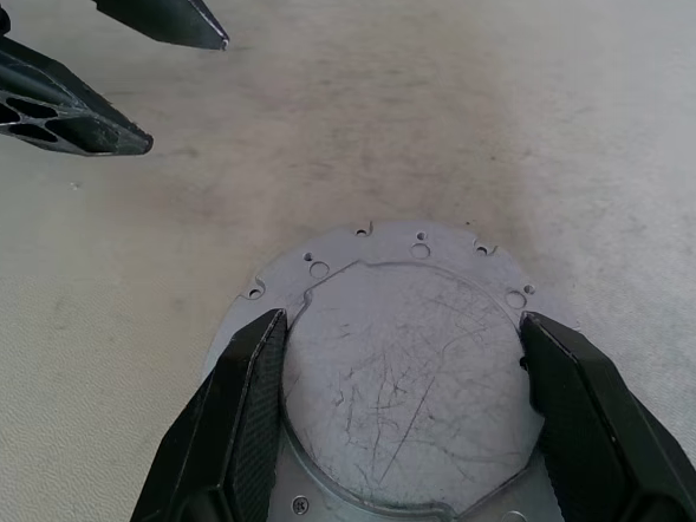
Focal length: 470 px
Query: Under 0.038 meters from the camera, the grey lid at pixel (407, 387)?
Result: no
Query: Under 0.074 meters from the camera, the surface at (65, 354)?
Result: no
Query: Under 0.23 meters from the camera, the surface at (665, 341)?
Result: yes
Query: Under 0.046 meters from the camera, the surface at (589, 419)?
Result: no
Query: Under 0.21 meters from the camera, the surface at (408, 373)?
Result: yes
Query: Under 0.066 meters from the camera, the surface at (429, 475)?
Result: no
